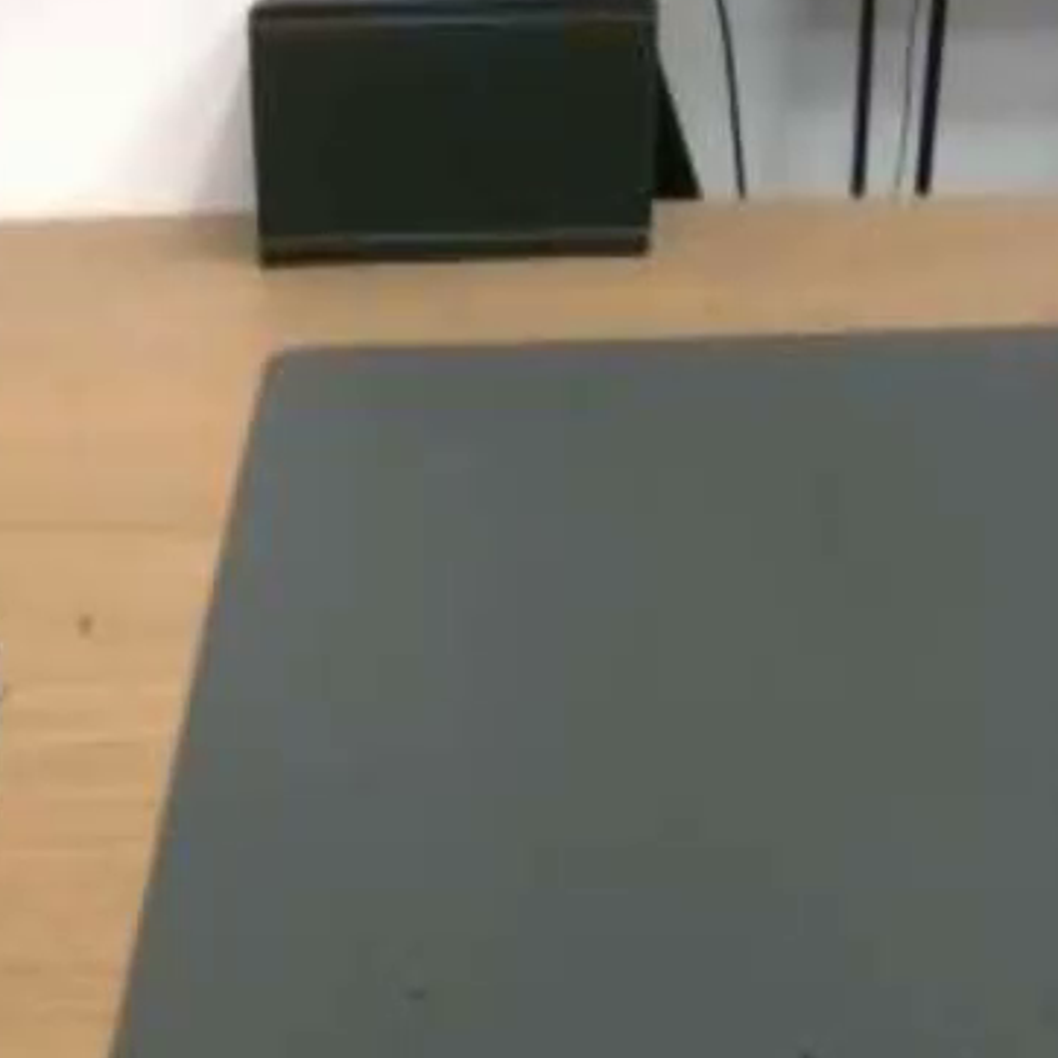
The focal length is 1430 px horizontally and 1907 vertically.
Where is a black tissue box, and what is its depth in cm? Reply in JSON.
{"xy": [419, 121], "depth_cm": 70.6}
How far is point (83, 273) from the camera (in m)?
0.735
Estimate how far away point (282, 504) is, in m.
0.459
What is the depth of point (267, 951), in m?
0.290
